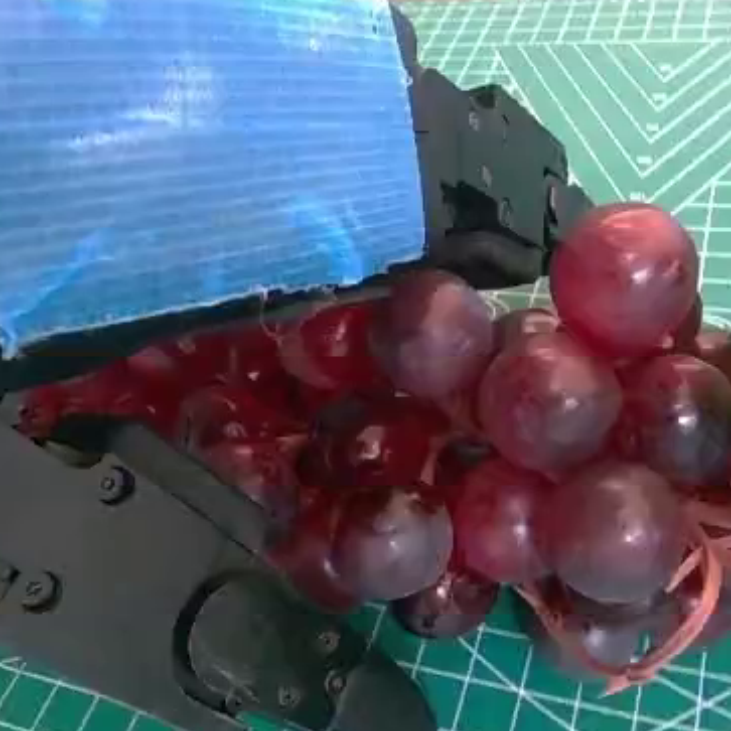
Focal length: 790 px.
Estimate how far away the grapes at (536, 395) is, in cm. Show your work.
Actual size ≈ 1.9 cm
Opposite edges: (493, 361), (603, 449)
Apparent size = sqrt((603 - 493)^2 + (449 - 361)^2) = 141 px
Depth = focal length * actual size / apparent size = 790 * 1.9 / 141 = 10.6 cm
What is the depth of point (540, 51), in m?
0.269
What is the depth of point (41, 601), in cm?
7.5
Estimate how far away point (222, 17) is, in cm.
7.4
